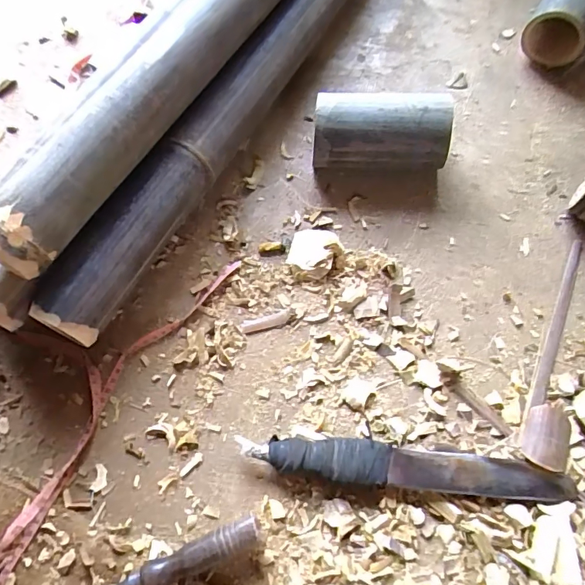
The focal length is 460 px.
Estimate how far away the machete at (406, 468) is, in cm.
39.8
